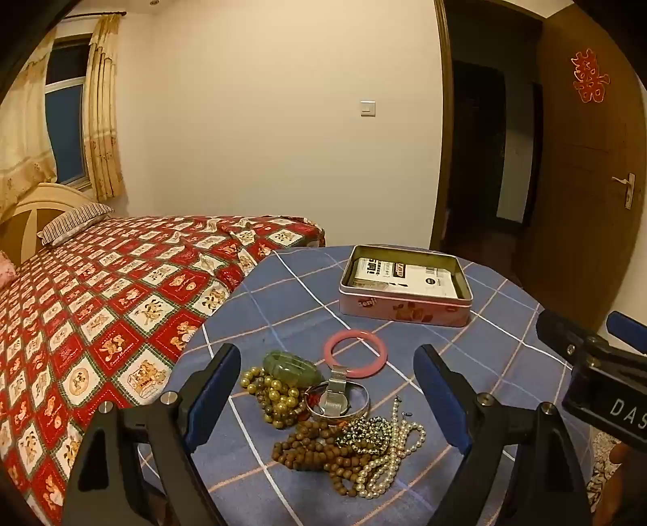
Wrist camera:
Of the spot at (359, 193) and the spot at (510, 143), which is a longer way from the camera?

The spot at (510, 143).

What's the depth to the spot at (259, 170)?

5.1 ft.

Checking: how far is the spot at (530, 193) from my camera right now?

7.3 ft.

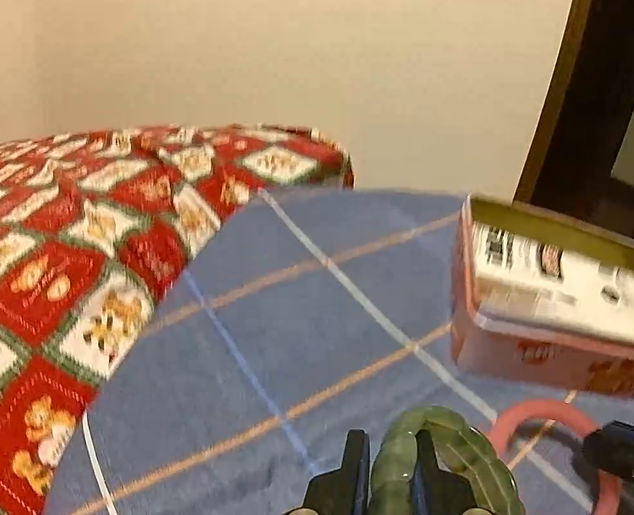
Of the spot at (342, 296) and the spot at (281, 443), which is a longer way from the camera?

The spot at (342, 296).

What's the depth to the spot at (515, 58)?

3.5 ft.

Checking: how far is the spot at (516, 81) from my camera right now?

3.7 ft.

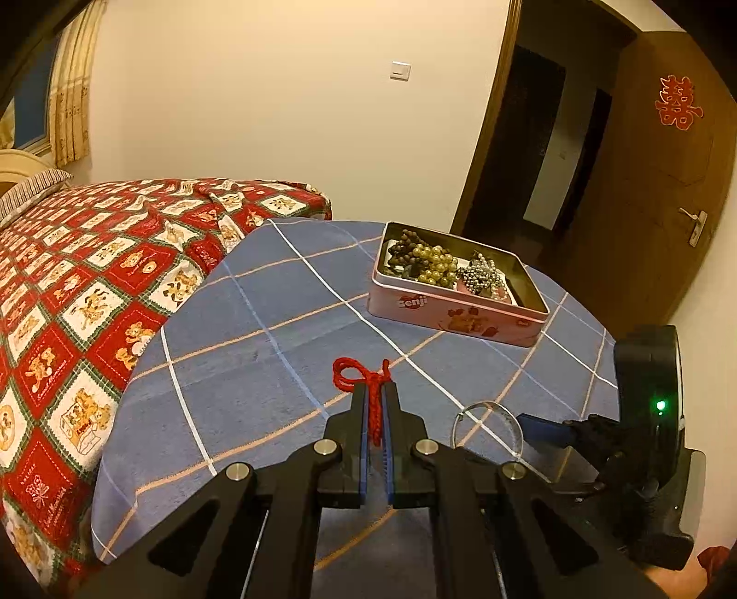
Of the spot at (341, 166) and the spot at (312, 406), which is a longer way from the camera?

The spot at (341, 166).

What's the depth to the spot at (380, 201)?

4.6 ft.

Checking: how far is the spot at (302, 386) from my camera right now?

0.7 ft.

